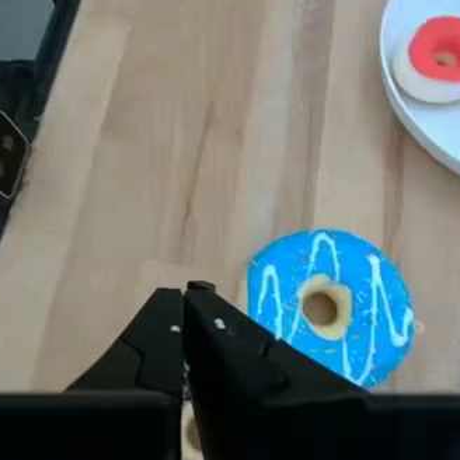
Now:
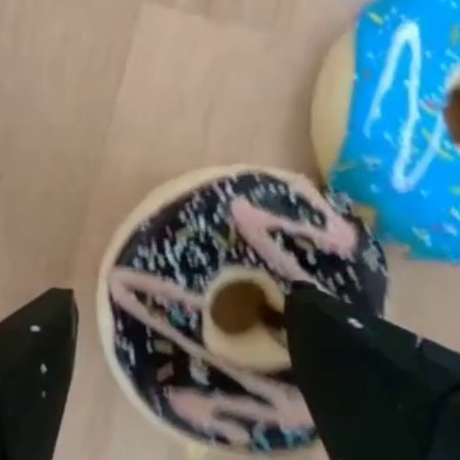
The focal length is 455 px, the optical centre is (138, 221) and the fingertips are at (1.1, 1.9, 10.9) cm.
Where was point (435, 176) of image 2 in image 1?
[297, 342]
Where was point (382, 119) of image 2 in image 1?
[263, 314]
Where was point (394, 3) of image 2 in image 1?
[262, 256]
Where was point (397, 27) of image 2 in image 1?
[264, 267]
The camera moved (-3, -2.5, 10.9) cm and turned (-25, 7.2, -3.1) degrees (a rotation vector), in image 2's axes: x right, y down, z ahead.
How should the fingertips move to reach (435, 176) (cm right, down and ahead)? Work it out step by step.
Match in image 1: (297, 342)
Lens distortion: small
Without the rotation = (297, 342) rotated by (25, -7.2, 3.1) degrees = (231, 146)
Disparity in x = 231 - 435 = -204 px
Pixels from centre = 231 - 138 = 93 px
Depth = (focal length * move right - pixels from centre * move ahead) / disparity = (455 * (-3) - 93 * 10.9) / (-204) = (-1365 - 1013.7) / (-204) = -2378.7 / (-204) = 11.7 cm
Right of the camera = (x - centre x) * depth / focal length = (435 - 138) * 11.7 / 455 = 7.6 cm
Down from the camera = (y - centre y) * depth / focal length = (176 - 221) * 11.7 / 455 = -1.2 cm
From the fingertips = (right, down, depth) - fingertips = (7.6, -1.2, 11.7) - (1.1, 1.9, 10.9) = (6.5, -3.1, 0.8) cm
Between the fingers? no
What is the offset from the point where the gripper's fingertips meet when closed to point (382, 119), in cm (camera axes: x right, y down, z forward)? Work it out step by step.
Match in image 1: (263, 314)
Lens distortion: small
Without the rotation = (263, 314) rotated by (25, -7.2, 3.1) degrees = (203, 117)
Disparity in x = 203 - 382 = -179 px
Pixels from centre = 203 - 138 = 65 px
Depth = (focal length * move right - pixels from centre * move ahead) / disparity = (455 * (-3) - 65 * 10.9) / (-179) = (-1365 - 708.5) / (-179) = -2073.5 / (-179) = 11.6 cm
Right of the camera = (x - centre x) * depth / focal length = (382 - 138) * 11.6 / 455 = 6.2 cm
Down from the camera = (y - centre y) * depth / focal length = (119 - 221) * 11.6 / 455 = -2.6 cm
From the fingertips = (right, down, depth) - fingertips = (6.2, -2.6, 11.6) - (1.1, 1.9, 10.9) = (5.1, -4.5, 0.7) cm
Between the fingers? no
